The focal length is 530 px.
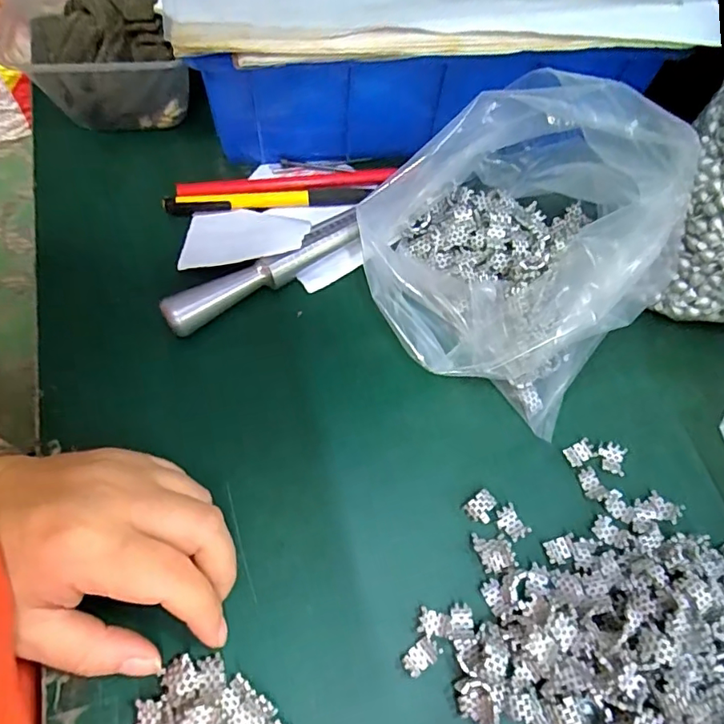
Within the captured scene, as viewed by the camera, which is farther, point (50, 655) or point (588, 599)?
point (588, 599)

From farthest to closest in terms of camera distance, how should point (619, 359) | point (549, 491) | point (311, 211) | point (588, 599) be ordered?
1. point (311, 211)
2. point (619, 359)
3. point (549, 491)
4. point (588, 599)

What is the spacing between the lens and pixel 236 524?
25.9 cm

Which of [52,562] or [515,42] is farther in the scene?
[515,42]

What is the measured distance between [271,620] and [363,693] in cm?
5.1

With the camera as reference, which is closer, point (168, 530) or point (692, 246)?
point (168, 530)

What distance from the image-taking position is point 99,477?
221mm

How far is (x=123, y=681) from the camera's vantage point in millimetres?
228

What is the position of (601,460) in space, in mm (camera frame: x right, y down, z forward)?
(127, 52, 282)

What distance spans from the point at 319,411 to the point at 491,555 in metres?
0.113

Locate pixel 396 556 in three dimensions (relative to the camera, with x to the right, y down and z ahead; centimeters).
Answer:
(1.7, 9.4, 25.8)

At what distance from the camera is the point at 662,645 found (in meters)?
0.226

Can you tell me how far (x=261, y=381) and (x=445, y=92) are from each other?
197 millimetres

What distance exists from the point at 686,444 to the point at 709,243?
0.108 m

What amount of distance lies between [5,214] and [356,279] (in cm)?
132.7

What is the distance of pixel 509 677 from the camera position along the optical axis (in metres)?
0.233

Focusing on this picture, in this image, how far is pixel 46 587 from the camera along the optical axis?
0.198m

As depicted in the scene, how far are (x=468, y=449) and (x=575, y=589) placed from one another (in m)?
0.081

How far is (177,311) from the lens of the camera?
0.283 m

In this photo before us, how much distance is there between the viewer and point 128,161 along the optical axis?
352mm

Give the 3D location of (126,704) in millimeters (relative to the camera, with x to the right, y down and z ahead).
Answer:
(-100, 145, 225)

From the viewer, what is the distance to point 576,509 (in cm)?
27.1

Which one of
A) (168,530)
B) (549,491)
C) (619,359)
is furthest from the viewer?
(619,359)
